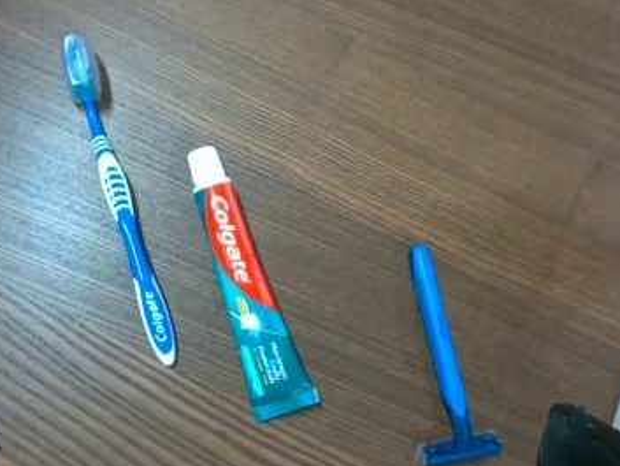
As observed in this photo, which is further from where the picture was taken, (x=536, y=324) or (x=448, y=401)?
(x=536, y=324)

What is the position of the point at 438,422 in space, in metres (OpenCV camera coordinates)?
(0.067, 0.100, 0.306)

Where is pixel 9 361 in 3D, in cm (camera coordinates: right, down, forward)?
(-15.4, 6.6, 28.1)

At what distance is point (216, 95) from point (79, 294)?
0.136 m

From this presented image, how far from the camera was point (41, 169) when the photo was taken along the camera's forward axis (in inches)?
12.01

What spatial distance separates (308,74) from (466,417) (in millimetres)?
209

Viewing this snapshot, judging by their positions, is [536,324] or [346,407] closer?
[346,407]

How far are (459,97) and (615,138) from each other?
9.9cm

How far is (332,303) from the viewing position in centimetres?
31.2

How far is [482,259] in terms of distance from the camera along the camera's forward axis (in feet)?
1.082

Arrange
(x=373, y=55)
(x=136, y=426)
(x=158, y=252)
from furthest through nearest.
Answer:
(x=373, y=55)
(x=158, y=252)
(x=136, y=426)

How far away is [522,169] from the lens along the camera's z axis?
346 mm

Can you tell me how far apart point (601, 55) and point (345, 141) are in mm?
178

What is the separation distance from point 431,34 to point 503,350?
19.4 cm

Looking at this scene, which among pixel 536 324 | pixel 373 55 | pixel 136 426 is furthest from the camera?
pixel 373 55

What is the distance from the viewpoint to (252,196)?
31.9 centimetres

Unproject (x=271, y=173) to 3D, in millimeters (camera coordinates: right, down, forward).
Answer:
(-23, -34, 323)

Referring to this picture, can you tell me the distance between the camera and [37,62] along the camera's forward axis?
319 millimetres

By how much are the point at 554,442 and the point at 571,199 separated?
0.281 m

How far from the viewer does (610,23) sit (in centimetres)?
37.8

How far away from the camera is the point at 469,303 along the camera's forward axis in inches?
12.72

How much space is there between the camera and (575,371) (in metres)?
0.323

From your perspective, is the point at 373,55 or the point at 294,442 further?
the point at 373,55
